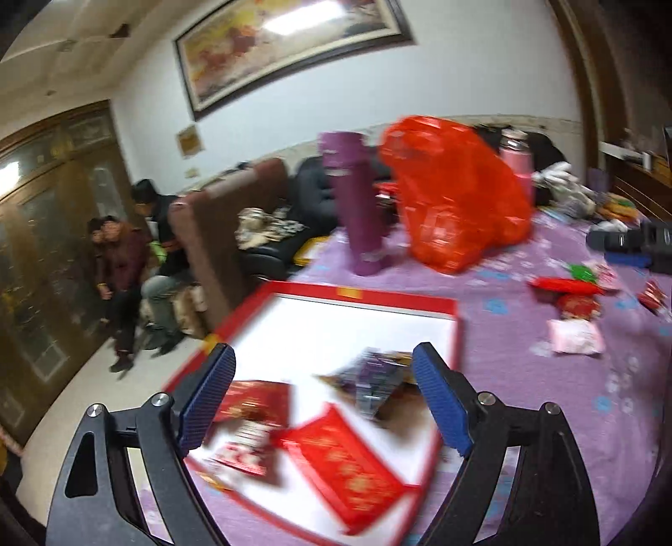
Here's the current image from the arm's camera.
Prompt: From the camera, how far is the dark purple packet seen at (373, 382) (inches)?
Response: 6.9 inches.

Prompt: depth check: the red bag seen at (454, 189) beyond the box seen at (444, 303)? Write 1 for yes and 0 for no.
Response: 1

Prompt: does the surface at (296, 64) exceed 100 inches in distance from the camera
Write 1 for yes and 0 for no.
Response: 0

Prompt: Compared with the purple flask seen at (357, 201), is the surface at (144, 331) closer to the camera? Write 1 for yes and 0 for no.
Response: 0

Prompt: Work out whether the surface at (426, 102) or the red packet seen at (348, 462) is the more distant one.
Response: The surface at (426, 102).

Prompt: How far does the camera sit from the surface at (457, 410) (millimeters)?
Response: 66 millimeters.

